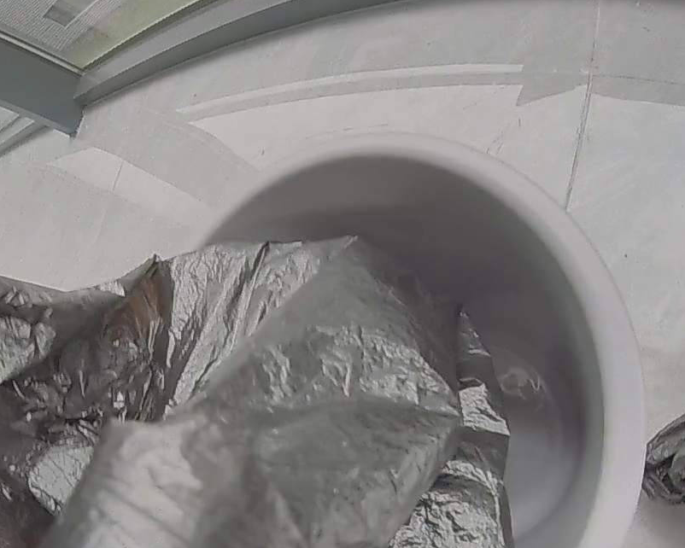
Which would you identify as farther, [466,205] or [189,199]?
[189,199]

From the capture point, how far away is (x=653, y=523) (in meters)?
0.252

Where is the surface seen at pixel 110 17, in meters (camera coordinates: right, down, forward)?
(-0.435, -0.555, 0.805)

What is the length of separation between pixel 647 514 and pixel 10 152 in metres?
2.122

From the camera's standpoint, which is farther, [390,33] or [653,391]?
[390,33]

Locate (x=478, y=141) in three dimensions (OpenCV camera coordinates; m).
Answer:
(0.129, -0.128, 0.428)

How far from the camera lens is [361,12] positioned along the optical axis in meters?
0.578

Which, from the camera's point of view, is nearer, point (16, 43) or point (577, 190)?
point (577, 190)

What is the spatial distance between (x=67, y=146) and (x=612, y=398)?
51.82 inches

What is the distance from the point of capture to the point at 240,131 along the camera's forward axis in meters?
0.638

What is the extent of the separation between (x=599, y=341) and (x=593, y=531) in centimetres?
5.0

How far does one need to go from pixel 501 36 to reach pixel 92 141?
2.988 feet

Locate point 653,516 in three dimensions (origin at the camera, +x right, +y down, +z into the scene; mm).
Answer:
(231, 151, 254)

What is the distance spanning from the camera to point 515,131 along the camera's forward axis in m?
0.411

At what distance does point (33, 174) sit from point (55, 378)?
1.435 metres

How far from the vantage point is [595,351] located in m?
0.115

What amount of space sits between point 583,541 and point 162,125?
857mm

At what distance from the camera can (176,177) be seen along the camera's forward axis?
696mm

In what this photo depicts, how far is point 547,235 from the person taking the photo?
0.438ft

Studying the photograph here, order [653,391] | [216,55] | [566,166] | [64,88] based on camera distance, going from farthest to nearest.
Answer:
1. [64,88]
2. [216,55]
3. [566,166]
4. [653,391]

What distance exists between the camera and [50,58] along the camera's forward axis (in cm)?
96.7

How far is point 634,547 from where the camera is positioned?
0.252 meters

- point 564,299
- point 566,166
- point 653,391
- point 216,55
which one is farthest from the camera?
point 216,55
